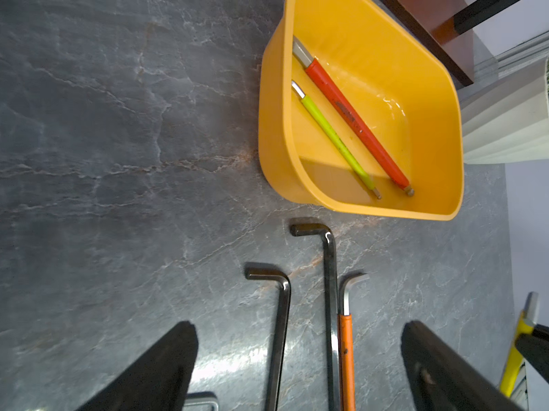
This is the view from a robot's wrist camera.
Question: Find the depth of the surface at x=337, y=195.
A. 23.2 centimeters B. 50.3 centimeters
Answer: A

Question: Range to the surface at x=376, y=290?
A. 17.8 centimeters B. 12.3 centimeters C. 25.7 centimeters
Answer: C

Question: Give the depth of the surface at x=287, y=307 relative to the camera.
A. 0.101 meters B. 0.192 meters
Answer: B

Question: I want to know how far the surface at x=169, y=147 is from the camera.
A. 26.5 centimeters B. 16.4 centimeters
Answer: B

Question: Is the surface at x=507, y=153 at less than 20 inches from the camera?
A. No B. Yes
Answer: B

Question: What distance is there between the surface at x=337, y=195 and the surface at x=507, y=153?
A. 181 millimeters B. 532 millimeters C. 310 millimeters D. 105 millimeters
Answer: C

